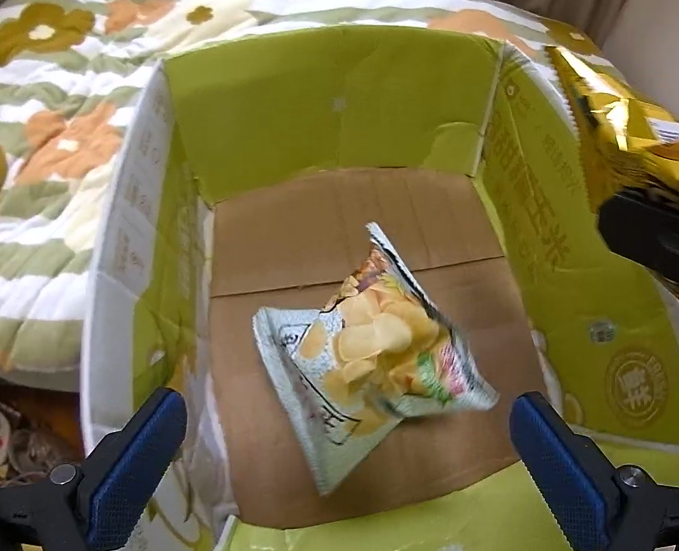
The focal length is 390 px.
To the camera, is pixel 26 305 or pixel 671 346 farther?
pixel 26 305

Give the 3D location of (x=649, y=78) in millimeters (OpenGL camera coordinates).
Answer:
(934, 609, -784)

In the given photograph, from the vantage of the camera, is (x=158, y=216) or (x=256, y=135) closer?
(x=158, y=216)

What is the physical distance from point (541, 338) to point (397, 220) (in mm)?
130

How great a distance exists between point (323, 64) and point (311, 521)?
277 mm

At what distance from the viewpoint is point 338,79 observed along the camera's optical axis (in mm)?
240

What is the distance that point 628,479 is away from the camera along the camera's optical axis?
5.5 cm

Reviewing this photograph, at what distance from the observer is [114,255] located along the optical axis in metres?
0.136

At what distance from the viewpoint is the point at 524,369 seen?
227 millimetres

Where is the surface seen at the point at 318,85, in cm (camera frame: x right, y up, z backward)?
(-1.4, 12.8, -23.8)

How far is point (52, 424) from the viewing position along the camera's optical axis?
0.776 metres

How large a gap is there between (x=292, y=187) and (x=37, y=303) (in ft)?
1.293

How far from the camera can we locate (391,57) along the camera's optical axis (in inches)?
9.20

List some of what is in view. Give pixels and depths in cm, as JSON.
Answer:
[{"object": "pale green chip bag", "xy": [375, 352], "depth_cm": 15.8}, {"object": "open cardboard box", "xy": [338, 104], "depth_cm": 25.4}]

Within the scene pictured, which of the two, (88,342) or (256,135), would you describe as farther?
(256,135)

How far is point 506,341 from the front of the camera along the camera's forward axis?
236 millimetres

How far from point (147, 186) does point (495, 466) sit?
0.802 feet

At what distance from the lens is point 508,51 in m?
0.219
